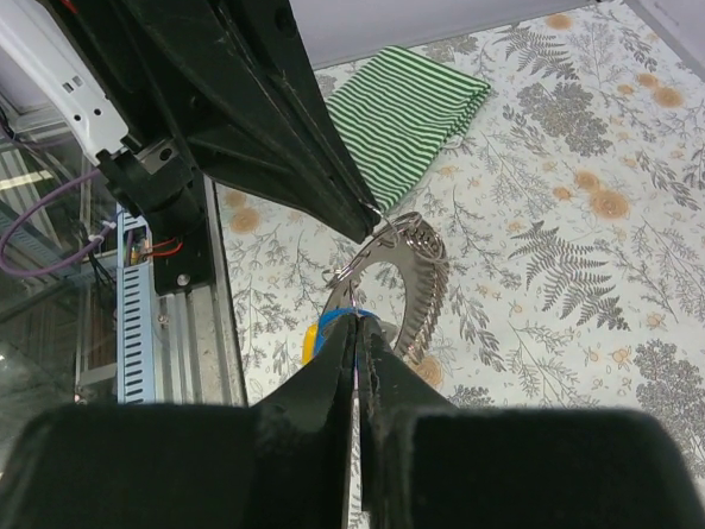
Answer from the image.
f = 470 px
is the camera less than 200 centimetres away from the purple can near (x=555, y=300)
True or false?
Not in this picture
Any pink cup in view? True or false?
False
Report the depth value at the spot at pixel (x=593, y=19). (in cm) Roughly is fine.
73
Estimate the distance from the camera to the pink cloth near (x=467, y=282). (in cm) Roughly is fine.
Not in the image
